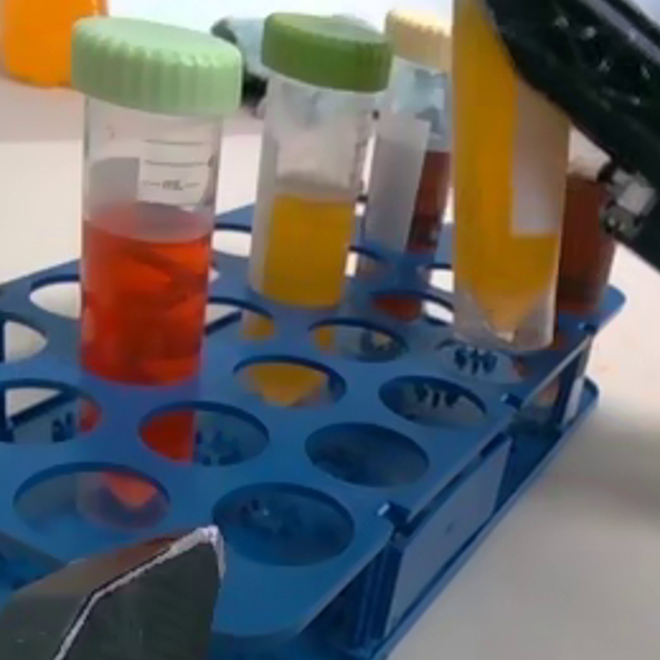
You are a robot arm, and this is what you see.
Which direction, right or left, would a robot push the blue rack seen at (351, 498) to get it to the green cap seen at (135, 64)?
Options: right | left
left
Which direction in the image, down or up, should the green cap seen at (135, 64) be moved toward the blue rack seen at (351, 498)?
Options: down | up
down
